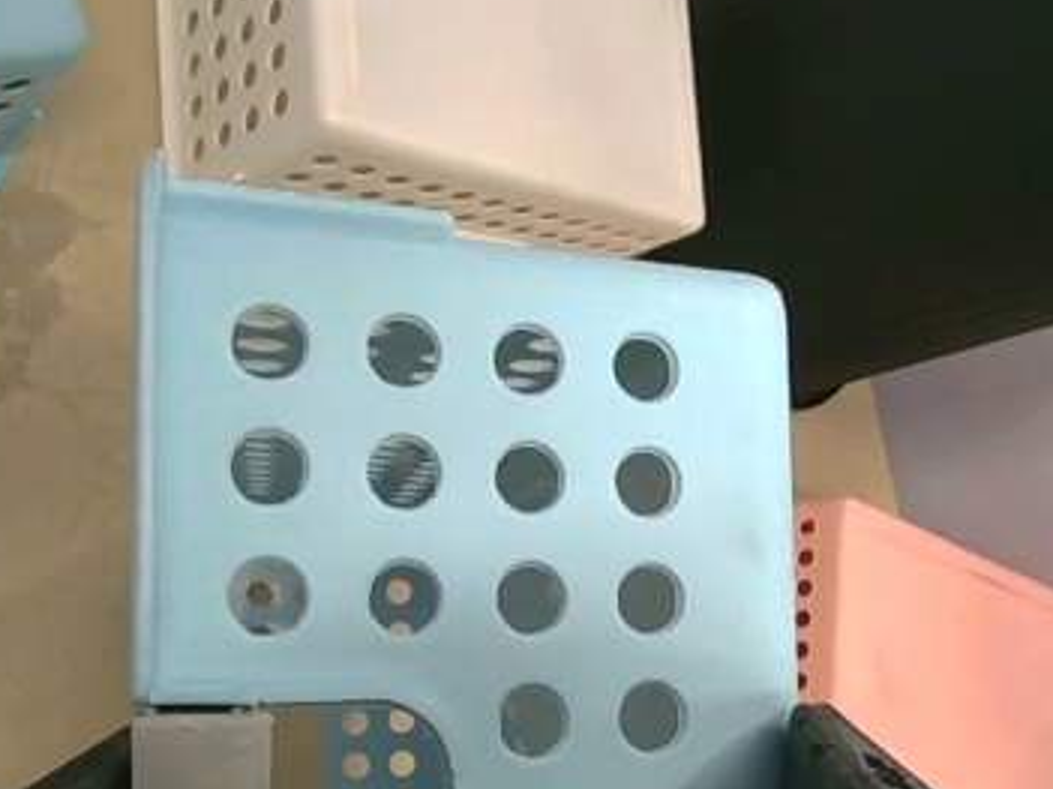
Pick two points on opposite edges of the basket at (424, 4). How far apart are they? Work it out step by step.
Physical span ≈ 19.2 cm
Edges: (160, 31), (685, 31)
Apparent span = 685 − 160 = 525 px
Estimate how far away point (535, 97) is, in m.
0.392
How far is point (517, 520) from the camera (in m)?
0.131
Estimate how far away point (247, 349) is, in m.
0.125
